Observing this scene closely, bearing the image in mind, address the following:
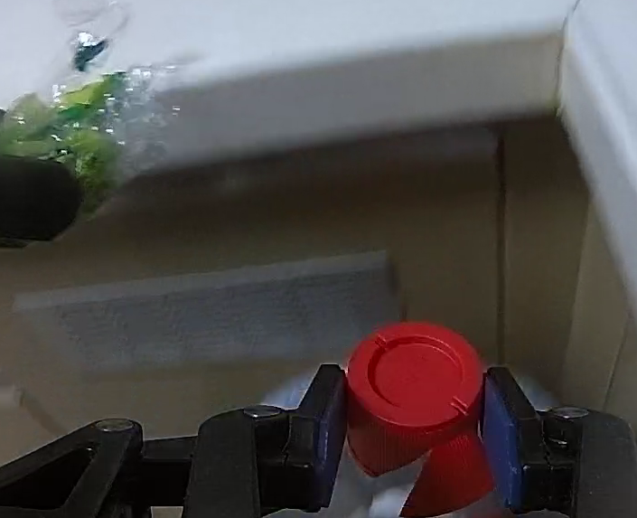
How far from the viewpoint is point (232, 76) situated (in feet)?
0.790

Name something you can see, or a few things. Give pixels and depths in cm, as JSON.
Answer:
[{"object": "red bottle cap", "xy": [411, 406], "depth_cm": 12.7}]

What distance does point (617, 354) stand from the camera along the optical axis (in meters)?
0.308

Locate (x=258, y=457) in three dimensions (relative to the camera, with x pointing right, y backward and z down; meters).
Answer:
(-0.009, -0.092, 0.028)

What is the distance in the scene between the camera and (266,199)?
317 millimetres

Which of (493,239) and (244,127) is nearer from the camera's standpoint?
(244,127)

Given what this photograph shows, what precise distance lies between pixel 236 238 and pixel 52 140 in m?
0.180

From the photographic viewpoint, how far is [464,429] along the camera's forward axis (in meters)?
0.126

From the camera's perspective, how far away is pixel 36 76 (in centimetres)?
27.6

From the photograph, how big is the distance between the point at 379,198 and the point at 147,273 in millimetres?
134

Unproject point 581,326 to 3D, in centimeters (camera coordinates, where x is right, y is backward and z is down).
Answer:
(15.6, -38.1, 4.2)

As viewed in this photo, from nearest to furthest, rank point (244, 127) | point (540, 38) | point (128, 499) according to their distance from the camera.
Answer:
1. point (128, 499)
2. point (540, 38)
3. point (244, 127)

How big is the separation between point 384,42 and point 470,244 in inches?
5.55

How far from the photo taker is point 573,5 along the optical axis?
0.229 meters

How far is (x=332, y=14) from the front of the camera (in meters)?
0.255

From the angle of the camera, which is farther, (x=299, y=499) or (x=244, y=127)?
(x=244, y=127)

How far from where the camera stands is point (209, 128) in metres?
0.256
